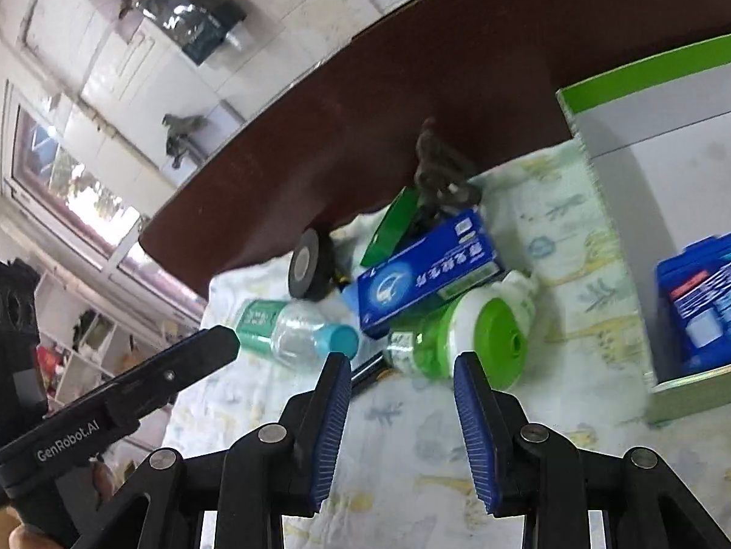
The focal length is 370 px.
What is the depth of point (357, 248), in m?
0.373
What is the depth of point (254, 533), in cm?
4.8
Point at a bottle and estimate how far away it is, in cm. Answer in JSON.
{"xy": [288, 332], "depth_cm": 28.4}
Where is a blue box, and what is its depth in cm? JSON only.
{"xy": [453, 258], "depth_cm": 24.0}
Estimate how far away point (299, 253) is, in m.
0.384
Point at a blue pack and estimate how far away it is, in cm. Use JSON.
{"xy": [716, 290], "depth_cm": 10.9}
